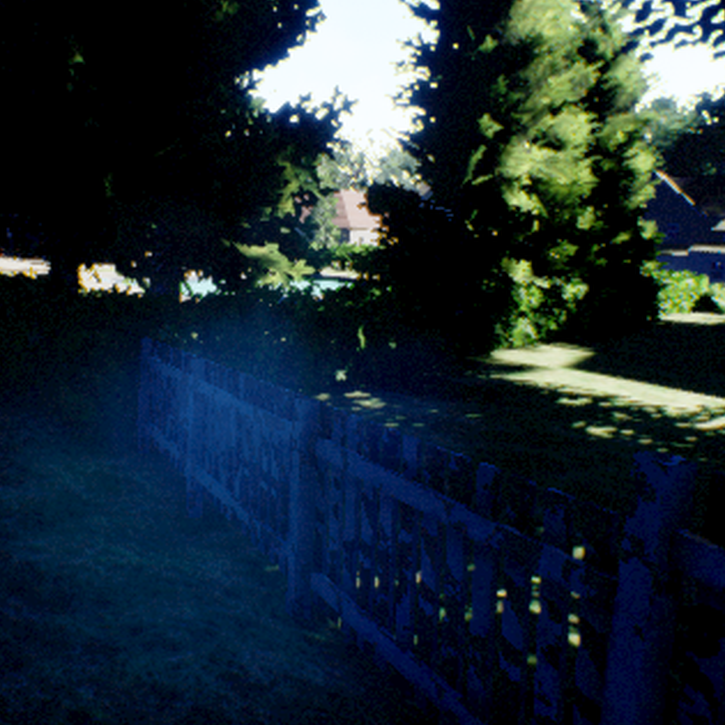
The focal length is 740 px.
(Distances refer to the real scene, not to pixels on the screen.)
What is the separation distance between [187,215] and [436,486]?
1598 centimetres

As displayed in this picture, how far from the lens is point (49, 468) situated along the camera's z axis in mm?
8134

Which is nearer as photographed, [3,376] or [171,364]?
[171,364]

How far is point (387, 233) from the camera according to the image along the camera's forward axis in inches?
987

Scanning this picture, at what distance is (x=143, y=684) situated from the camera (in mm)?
3276

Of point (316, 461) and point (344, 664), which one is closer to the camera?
point (344, 664)

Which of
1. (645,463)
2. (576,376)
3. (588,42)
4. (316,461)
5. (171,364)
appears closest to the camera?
(645,463)

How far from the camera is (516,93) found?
22168 mm

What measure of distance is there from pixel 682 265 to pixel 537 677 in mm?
82971

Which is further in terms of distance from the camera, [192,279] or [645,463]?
[192,279]

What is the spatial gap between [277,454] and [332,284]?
143 feet

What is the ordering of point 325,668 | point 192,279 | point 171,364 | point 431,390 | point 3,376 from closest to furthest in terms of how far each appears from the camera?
point 325,668 < point 171,364 < point 3,376 < point 431,390 < point 192,279

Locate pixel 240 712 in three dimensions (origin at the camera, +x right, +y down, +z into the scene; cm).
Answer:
(-52, 146, 315)

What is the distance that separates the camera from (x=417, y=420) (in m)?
12.1

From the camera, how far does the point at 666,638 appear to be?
95.5 inches

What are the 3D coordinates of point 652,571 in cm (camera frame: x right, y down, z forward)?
(84, 61, 235)

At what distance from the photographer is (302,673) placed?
3671mm

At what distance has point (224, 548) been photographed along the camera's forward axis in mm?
6392

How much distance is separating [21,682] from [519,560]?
2133mm

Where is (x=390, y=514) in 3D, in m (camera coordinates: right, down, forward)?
(0.12, 0.76, 3.82)

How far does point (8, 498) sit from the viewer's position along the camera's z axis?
7180mm

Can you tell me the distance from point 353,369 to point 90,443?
5608 mm

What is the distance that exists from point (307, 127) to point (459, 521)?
60.9ft
